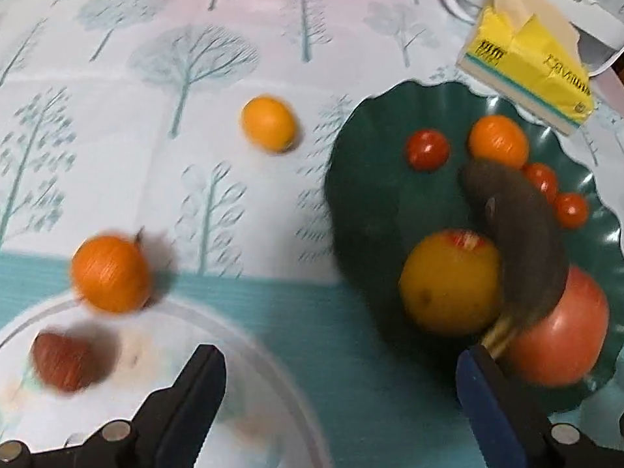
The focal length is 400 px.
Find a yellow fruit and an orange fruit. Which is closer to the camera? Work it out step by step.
Yellow fruit: pixel (448, 279), depth ≈ 17.6 cm
Orange fruit: pixel (108, 264), depth ≈ 15.0 cm
Compare the depths: 15.0 < 17.6
Closer: orange fruit
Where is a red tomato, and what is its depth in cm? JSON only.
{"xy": [557, 350], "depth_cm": 16.8}
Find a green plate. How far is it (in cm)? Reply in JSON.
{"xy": [383, 206], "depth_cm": 23.4}
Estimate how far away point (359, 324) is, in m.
0.208
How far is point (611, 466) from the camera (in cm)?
6.3
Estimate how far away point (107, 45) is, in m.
0.249
